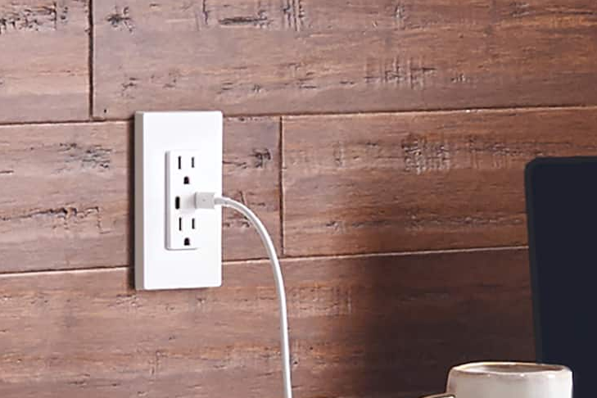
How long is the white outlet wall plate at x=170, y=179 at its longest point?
about 12 centimetres
